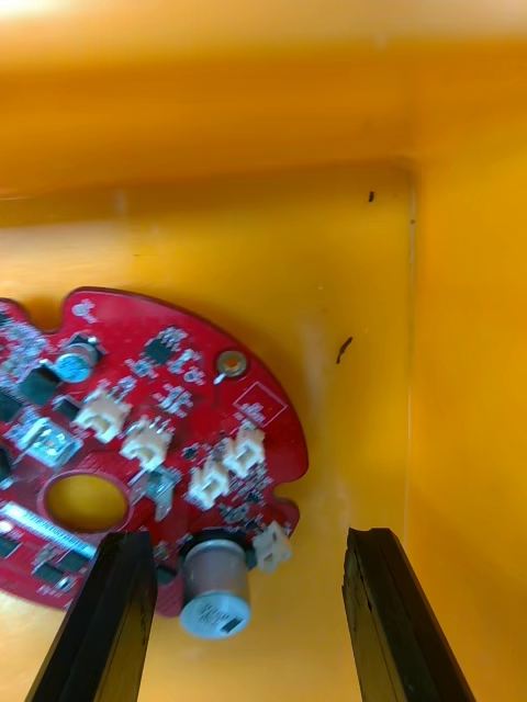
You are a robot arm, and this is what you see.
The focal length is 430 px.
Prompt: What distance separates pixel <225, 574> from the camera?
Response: 9.7 cm

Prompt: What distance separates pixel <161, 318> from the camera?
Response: 8.7 cm

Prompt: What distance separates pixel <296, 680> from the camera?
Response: 14.2 cm

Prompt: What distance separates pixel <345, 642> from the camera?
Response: 14.1 cm

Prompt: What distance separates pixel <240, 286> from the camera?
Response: 10.0 cm

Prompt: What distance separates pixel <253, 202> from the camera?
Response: 9.5 cm

